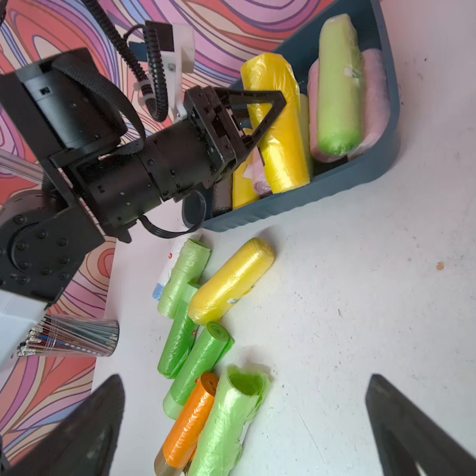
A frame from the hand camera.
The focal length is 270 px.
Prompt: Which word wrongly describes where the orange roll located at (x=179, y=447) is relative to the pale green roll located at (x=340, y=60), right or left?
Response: Right

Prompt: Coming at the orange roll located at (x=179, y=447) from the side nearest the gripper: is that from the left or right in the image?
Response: Right

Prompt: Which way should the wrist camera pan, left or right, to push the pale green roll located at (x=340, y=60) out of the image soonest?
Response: Left

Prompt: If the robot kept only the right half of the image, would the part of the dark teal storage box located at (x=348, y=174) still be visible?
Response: Yes

